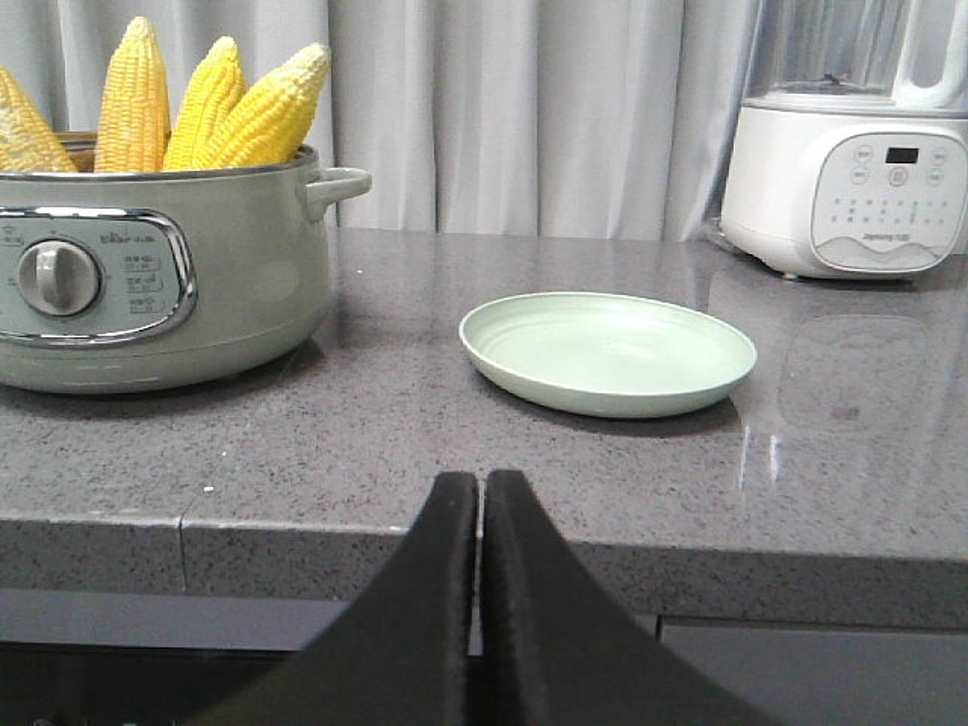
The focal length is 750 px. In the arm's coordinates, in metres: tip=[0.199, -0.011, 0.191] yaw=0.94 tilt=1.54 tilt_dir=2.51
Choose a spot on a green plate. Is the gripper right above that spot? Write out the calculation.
Green plate: at (608, 351)
Spot straight below the gripper: below the picture
Offset right in the picture: about 0.100 m
Offset up in the picture: about 0.387 m
Picture right, in the arm's axes = (cos(yaw), sin(yaw)) = (cos(0.94), sin(0.94)) = (0.590, 0.808)
Picture up, in the arm's axes = (-sin(yaw), cos(yaw)) = (-0.808, 0.590)
Move = offset right * picture right + offset up * picture up = 0.100 * (0.590, 0.808) + 0.387 * (-0.808, 0.590) = (-0.254, 0.309) m
New position = tip + move = (0.199, -0.011) + (-0.254, 0.309) = (-0.055, 0.298) m
Distance to move = sqrt((-0.254)^2 + 0.309^2) = 0.400 m
Lined up (within 0.02 m)? 0.400 >= 0.02, so no
